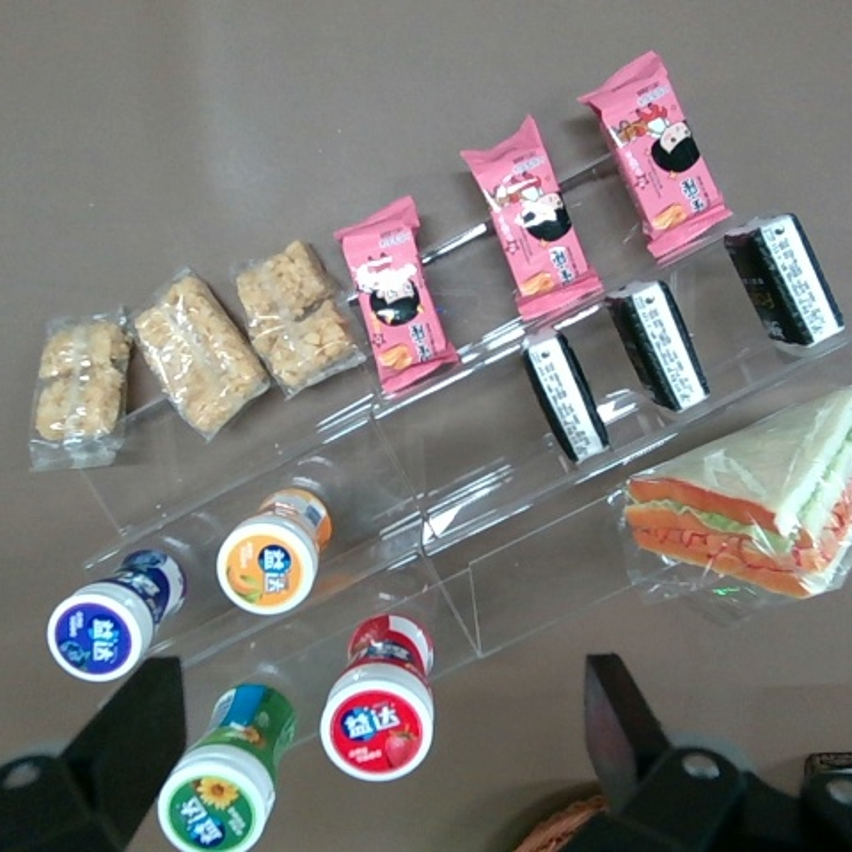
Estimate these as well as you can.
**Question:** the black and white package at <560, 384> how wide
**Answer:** roughly 2.7 centimeters

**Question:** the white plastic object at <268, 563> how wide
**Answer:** roughly 5.3 centimeters

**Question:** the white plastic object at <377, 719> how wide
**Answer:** roughly 5.5 centimeters

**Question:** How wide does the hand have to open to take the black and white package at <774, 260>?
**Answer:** roughly 4.5 centimeters

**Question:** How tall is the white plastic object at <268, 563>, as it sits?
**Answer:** roughly 17.1 centimeters

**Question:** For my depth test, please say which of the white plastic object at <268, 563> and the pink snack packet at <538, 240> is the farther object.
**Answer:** the pink snack packet

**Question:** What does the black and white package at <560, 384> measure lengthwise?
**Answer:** roughly 7.7 centimeters

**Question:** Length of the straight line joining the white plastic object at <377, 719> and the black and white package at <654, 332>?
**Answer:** roughly 25.4 centimeters

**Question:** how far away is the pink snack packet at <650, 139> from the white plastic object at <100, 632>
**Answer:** roughly 45.7 centimeters

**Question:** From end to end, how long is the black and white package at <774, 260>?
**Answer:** roughly 7.7 centimeters

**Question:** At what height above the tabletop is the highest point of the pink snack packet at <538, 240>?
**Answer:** roughly 6.9 centimeters

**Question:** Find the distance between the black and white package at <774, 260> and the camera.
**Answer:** roughly 37.9 centimeters

